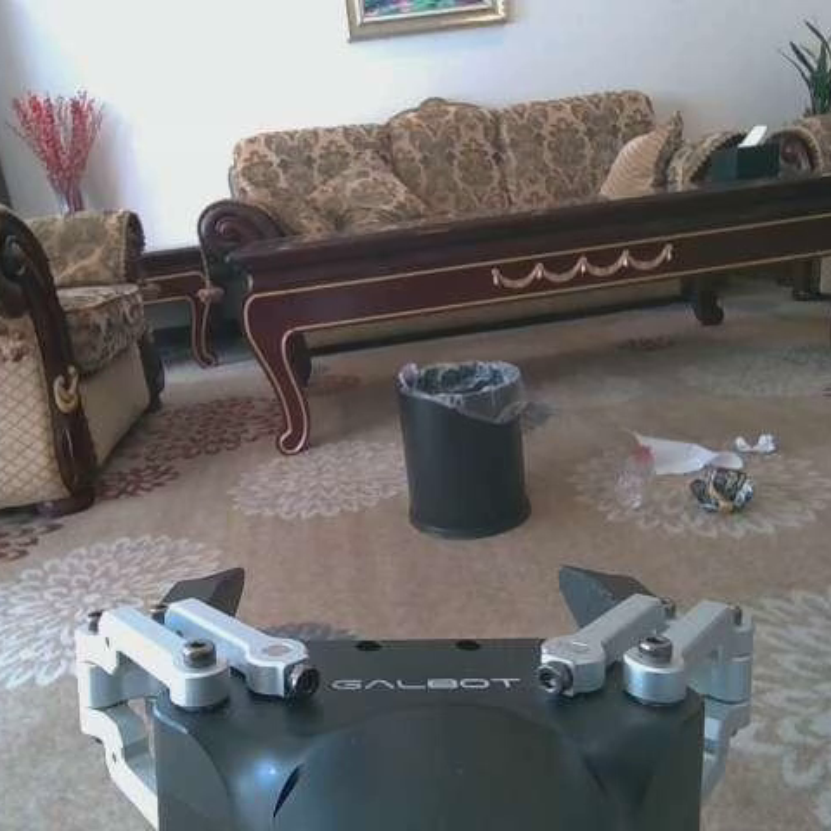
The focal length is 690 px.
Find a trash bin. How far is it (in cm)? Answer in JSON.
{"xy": [459, 407], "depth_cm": 113.2}
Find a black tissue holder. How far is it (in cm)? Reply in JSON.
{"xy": [736, 163], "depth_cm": 181.1}
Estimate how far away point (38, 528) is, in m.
1.48
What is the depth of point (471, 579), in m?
1.07
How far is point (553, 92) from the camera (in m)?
3.50
